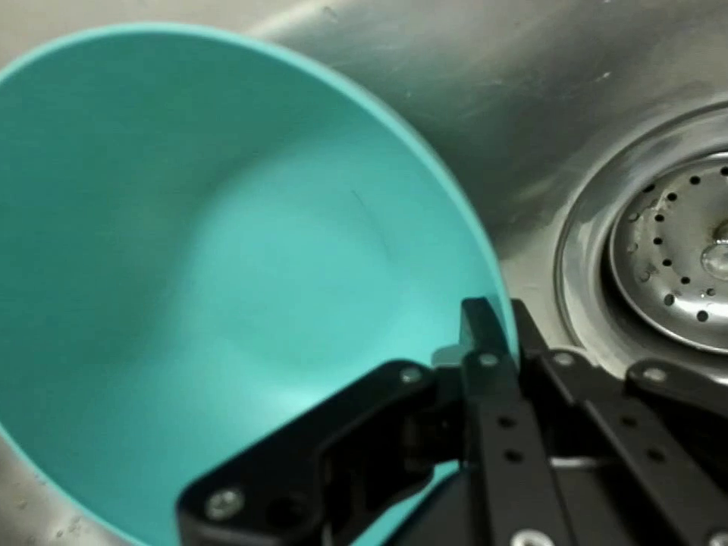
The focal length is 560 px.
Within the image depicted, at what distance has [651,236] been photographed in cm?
19.8

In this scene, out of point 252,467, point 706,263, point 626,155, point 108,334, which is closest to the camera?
point 252,467

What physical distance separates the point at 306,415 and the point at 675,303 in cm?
16.2

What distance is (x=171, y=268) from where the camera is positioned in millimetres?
227

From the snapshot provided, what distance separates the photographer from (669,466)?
0.083m

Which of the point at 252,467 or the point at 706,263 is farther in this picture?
the point at 706,263

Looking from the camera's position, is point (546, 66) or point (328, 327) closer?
point (546, 66)

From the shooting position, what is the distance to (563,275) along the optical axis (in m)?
0.200

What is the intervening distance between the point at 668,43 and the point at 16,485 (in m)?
0.369

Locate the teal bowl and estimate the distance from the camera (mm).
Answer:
(127, 227), 211 mm

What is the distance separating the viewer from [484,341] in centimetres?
13.8

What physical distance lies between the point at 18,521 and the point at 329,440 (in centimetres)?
31.4

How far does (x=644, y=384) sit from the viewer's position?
113 millimetres

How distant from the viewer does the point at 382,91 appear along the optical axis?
0.186m

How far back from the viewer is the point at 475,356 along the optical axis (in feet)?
0.419

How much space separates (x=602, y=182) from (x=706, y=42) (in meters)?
0.049

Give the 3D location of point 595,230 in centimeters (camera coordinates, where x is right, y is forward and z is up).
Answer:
(8.1, 19.1, 1.5)

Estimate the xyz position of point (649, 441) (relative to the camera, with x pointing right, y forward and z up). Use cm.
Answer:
(4.7, 9.0, -2.8)
